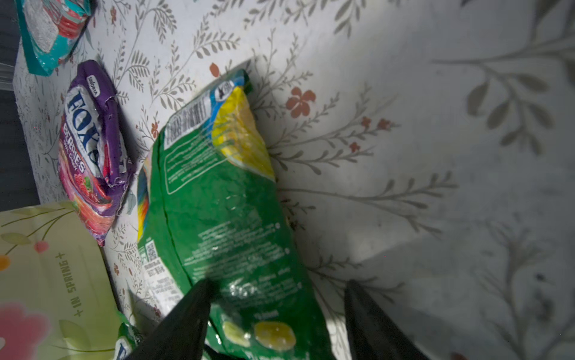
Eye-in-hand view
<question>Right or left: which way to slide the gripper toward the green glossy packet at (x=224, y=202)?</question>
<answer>left</answer>
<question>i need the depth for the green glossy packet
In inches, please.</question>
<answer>3.3 in</answer>
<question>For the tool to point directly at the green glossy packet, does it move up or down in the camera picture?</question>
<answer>up</answer>
